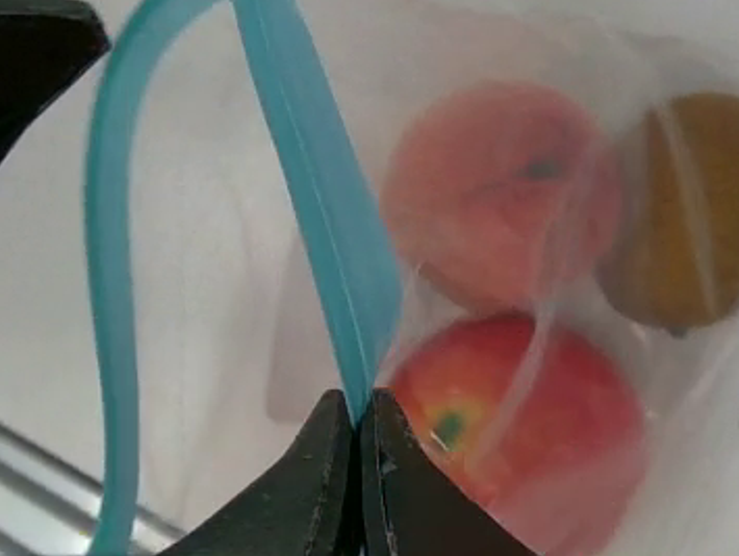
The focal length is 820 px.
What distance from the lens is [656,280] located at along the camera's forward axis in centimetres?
26.2

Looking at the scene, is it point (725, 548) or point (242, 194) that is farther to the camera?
point (242, 194)

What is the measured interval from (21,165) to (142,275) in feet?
0.261

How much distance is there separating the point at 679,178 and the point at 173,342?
0.664 feet

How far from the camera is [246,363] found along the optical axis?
0.322m

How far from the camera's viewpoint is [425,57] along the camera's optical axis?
296 mm

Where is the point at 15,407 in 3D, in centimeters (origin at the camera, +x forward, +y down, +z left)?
(36.2, 5.8, 15.8)

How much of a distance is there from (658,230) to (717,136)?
0.114 feet

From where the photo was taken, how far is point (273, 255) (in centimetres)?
31.8

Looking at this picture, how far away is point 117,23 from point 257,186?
0.096 metres

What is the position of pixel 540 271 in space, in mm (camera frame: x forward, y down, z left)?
(264, -2, -55)

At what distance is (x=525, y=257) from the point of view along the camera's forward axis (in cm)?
26.5

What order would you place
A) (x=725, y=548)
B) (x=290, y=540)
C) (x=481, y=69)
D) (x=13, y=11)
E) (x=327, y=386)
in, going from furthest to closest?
1. (x=327, y=386)
2. (x=481, y=69)
3. (x=725, y=548)
4. (x=13, y=11)
5. (x=290, y=540)

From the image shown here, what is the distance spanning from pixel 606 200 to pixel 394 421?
0.164 metres

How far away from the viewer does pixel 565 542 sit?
262 millimetres

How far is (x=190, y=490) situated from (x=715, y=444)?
201 millimetres

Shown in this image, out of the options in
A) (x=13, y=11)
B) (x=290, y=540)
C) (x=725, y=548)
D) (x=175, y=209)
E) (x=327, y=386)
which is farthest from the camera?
(x=175, y=209)

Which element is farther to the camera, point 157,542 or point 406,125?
point 157,542

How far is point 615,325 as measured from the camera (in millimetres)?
270

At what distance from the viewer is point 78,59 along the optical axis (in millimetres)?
188

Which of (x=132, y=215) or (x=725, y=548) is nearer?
(x=725, y=548)

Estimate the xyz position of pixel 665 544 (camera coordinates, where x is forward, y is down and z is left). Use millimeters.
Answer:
(269, 89, -99)

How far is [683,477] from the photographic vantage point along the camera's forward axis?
0.874ft
